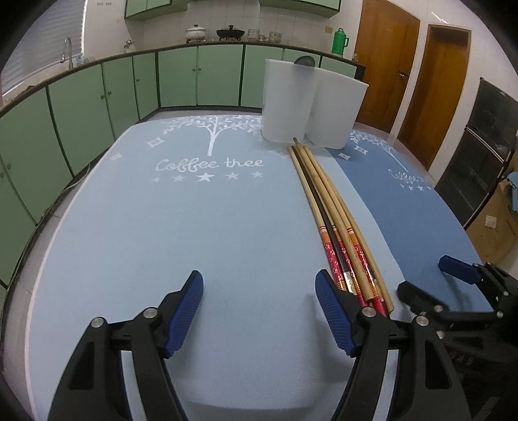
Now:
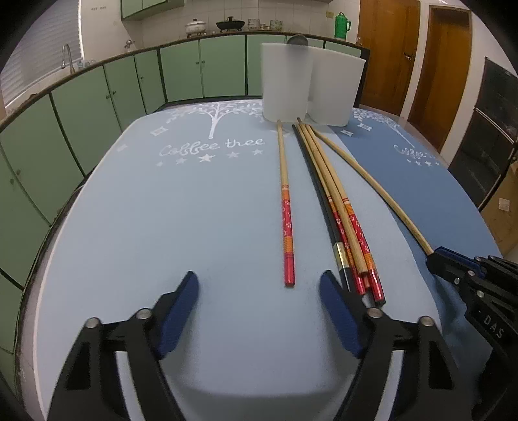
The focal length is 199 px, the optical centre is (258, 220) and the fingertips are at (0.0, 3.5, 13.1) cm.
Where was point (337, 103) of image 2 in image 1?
[337, 127]
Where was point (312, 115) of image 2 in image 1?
[310, 137]
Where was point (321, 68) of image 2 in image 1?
[325, 91]
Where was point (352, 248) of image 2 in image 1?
[358, 277]
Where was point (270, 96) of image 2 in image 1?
[270, 116]
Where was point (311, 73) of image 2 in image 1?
[314, 96]
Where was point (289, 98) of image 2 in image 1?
[289, 119]
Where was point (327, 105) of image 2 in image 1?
[327, 128]
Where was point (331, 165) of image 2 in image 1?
[333, 193]
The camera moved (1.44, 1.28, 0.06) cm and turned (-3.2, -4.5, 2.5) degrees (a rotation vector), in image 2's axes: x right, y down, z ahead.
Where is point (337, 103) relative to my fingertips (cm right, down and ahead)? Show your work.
Same point in image 1: (337, 127)
Lens distortion: too large to triangulate
Depth ≈ 24.5 cm
Right of the camera ≈ 11.8 cm
Down from the camera ≈ -17.6 cm
From the fingertips = (right, down, depth) - fingertips = (11.8, -17.6, 24.5) - (0.0, 3.5, 13.1) = (11.8, -21.1, 11.4) cm
Is that point where the fingertips would close? no
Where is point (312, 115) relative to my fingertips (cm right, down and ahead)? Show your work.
Same point in image 1: (310, 137)
Lens distortion: too large to triangulate
Depth ≈ 27.6 cm
Right of the camera ≈ 8.5 cm
Down from the camera ≈ -16.5 cm
From the fingertips = (right, down, depth) - fingertips = (8.5, -16.5, 27.6) - (0.0, 3.5, 13.1) = (8.5, -20.0, 14.5) cm
Is that point where the fingertips would close? no
